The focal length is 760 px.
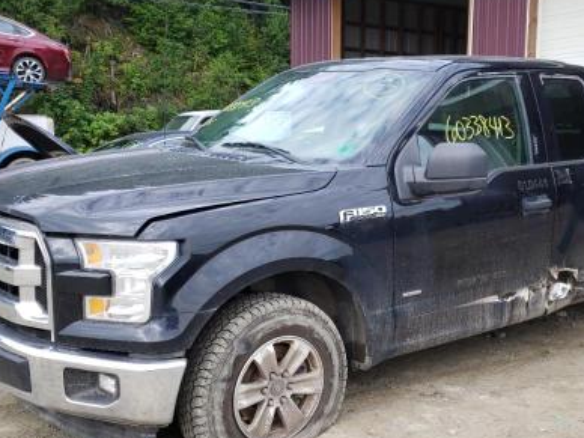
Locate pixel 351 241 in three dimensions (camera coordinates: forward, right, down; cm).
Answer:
(350, 27, 10)

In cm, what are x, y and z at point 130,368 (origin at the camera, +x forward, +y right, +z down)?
(300, -63, 58)

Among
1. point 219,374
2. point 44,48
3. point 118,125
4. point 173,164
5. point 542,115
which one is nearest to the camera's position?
point 219,374

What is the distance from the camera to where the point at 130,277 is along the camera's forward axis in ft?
9.96

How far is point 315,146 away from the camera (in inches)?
154

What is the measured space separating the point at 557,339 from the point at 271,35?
28.0 m

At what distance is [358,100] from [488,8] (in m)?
9.42

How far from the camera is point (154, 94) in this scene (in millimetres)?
26955

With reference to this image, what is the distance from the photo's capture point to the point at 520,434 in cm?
360

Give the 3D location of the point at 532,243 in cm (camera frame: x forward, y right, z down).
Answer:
(425, 136, 14)

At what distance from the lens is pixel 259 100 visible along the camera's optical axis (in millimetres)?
4637

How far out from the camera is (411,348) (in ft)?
12.5

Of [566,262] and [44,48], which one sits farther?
[44,48]

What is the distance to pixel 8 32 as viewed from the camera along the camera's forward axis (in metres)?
15.9

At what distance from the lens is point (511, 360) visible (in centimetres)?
474

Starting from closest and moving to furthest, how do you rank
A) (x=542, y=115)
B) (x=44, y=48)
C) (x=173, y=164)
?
1. (x=173, y=164)
2. (x=542, y=115)
3. (x=44, y=48)

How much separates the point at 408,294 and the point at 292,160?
873mm

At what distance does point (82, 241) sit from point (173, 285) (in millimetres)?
397

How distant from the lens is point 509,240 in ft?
13.5

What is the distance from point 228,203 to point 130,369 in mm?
782

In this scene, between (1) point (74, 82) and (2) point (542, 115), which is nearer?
(2) point (542, 115)

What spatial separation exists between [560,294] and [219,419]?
2.38 meters

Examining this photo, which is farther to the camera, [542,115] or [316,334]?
[542,115]
